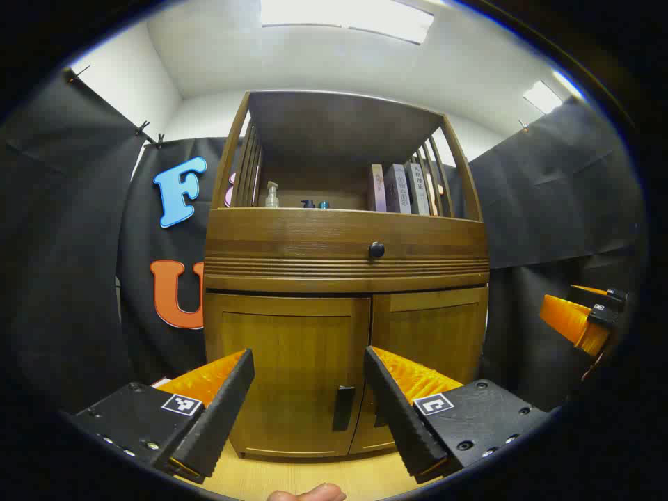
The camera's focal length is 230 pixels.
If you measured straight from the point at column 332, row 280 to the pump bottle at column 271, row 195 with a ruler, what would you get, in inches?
18.1 in
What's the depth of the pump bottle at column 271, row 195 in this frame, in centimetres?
66.8 cm
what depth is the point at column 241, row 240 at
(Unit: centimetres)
32.3 cm
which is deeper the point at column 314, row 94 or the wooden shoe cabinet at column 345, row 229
the point at column 314, row 94
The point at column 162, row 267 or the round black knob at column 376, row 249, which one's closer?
the round black knob at column 376, row 249
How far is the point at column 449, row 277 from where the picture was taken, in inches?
14.5 in
